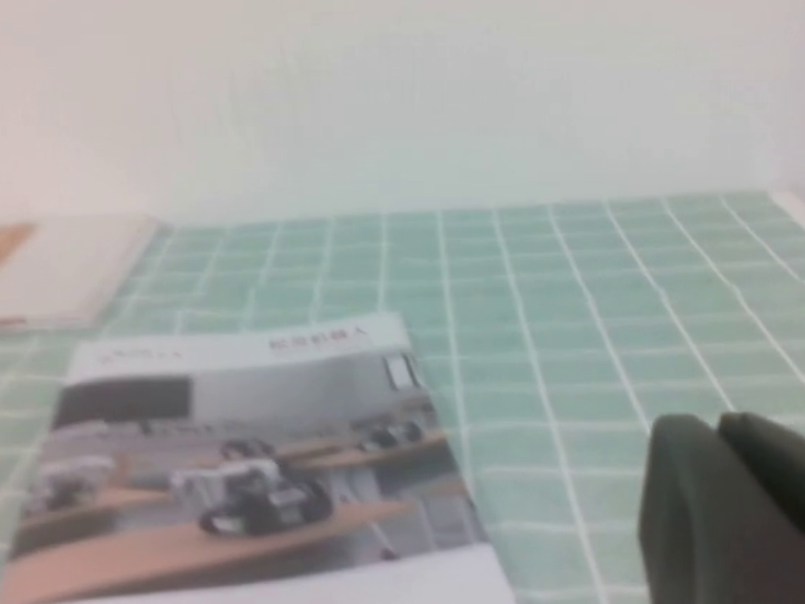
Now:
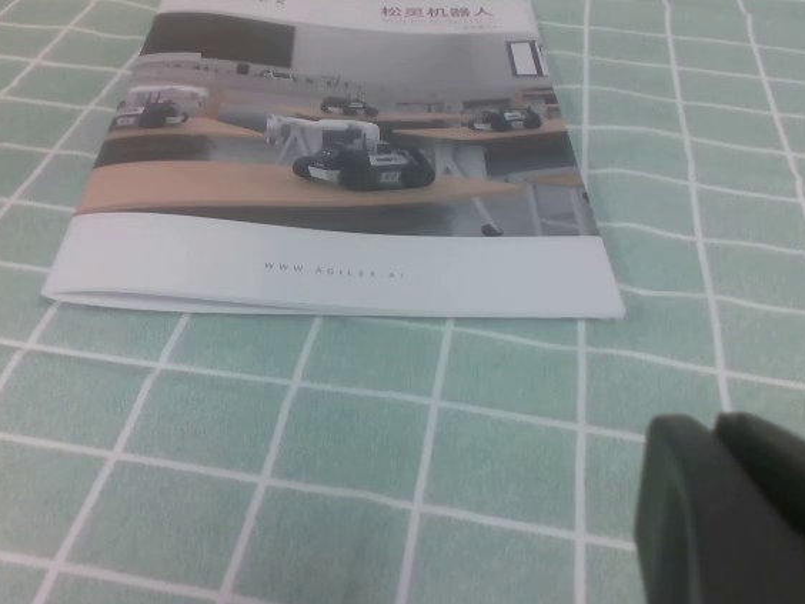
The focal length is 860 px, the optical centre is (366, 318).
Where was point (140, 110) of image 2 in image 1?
[49, 492]
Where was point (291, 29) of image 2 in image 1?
[188, 379]
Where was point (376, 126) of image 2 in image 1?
[274, 463]
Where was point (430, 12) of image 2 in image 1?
[313, 339]
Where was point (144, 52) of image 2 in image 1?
[52, 427]
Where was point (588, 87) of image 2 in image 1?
[461, 388]
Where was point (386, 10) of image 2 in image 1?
[273, 344]
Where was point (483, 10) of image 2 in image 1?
[358, 330]
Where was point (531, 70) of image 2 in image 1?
[407, 382]
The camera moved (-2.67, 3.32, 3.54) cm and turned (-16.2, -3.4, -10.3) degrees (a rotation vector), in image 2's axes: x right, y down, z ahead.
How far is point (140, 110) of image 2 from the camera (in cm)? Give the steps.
Match in image 1: (49, 492)
Lens distortion: small
Corrected for the turn = (49, 492) rotated by (16.2, 3.4, 10.3) degrees = (104, 193)
Parallax in y = 193 - 110 = 83 px
Pixels from centre = 193 - 318 = -125 px
Depth = (focal length × move down - pixels from centre × move ahead) / parallax = (860 × 3.32 - (-125) × 3.54) / 83 = (2855.2 - (-442.5)) / 83 = 3297.7 / 83 = 39.7 cm
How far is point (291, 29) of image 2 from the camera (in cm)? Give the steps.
Match in image 1: (188, 379)
Lens distortion: small
Corrected for the turn = (188, 379) rotated by (16.2, 3.4, 10.3) degrees = (251, 106)
Parallax in y = 106 - 29 = 77 px
Pixels from centre = 106 - 318 = -212 px
Depth = (focal length × move down - pixels from centre × move ahead) / parallax = (860 × 3.32 - (-212) × 3.54) / 77 = (2855.2 - (-750.48)) / 77 = 3605.68 / 77 = 46.8 cm
